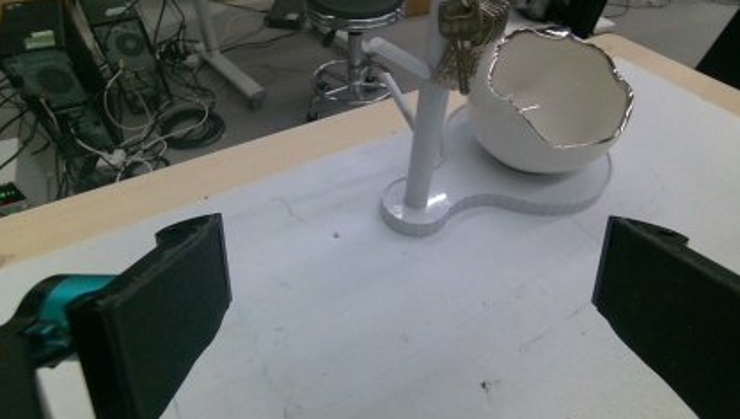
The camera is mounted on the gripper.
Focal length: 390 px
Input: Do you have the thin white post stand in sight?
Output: Yes
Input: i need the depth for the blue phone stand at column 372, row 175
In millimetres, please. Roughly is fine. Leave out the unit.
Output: No blue phone stand in view
